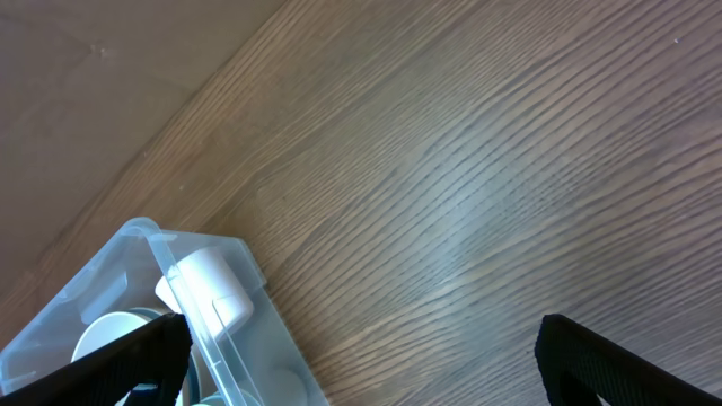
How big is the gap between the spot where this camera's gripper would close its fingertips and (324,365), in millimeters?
339

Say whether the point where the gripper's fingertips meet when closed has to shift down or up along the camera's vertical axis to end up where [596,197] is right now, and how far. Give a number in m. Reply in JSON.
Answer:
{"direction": "up", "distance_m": 0.038}

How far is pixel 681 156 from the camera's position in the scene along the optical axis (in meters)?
0.29

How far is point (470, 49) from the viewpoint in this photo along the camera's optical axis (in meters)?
0.36

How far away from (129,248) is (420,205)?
0.950 feet

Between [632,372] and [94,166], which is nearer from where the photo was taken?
[632,372]

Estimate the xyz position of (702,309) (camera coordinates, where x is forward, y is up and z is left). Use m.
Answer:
(0.277, -0.083, -0.263)

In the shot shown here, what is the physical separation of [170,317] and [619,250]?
33.7cm

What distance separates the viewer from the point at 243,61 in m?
0.47

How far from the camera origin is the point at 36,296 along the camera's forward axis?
2.021ft

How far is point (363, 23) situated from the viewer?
15.94 inches

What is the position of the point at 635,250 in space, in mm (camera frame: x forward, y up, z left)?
(295, -40, -227)

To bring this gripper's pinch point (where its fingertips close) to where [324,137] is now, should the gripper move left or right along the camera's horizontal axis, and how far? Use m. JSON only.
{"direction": "left", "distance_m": 0.038}

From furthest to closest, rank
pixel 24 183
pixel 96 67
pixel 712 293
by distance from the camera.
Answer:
1. pixel 24 183
2. pixel 96 67
3. pixel 712 293

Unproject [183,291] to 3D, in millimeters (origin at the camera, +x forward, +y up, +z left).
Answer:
(305, -75, 146)

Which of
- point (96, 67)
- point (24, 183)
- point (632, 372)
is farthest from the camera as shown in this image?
point (24, 183)

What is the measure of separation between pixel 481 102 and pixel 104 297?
444 mm

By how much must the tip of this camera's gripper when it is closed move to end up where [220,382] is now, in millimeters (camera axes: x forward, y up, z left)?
(186, -105, 106)

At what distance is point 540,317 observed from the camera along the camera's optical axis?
0.32m

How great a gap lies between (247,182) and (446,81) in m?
0.26

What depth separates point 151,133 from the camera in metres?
0.52

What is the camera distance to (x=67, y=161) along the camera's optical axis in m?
0.48

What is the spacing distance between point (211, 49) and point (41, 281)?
50.7 centimetres

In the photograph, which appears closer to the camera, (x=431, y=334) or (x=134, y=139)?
(x=431, y=334)

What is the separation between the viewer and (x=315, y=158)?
419 millimetres

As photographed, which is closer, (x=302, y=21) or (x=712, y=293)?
(x=712, y=293)

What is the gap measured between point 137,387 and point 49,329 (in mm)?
447
